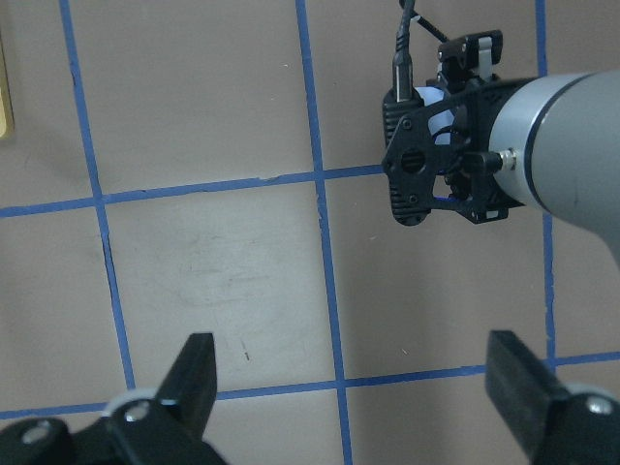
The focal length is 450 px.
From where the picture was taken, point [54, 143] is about 47.7 centimetres away.
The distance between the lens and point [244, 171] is 47.9 centimetres.
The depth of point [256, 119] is 47.1 centimetres.
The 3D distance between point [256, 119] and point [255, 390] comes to 30.2 centimetres.
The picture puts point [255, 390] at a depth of 51.8 centimetres.
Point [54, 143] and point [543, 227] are 52.7 centimetres apart.
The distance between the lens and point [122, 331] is 50.8 centimetres.
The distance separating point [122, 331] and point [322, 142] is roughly 30.5 centimetres.
